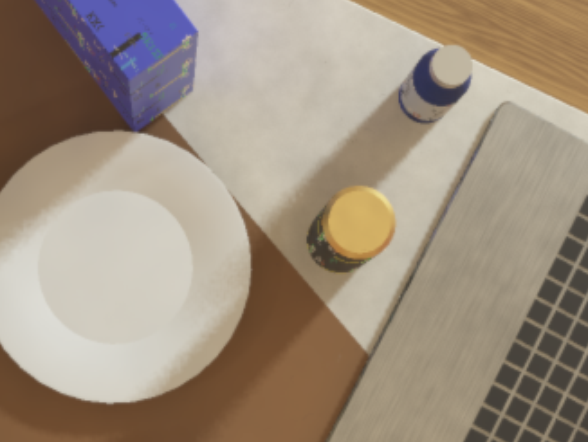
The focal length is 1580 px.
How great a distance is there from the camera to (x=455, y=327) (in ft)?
4.101

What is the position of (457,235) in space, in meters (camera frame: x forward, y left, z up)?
(1.258, -0.130, -0.011)

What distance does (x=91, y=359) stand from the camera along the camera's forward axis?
122.7 centimetres

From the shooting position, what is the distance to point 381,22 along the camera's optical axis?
1.286 m

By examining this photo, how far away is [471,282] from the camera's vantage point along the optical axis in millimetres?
1255

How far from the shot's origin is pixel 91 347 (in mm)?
1231

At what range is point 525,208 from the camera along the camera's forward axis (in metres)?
1.265

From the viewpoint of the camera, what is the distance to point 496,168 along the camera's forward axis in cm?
126.7

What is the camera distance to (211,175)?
1242 mm

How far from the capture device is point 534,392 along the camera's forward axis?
1.248 m
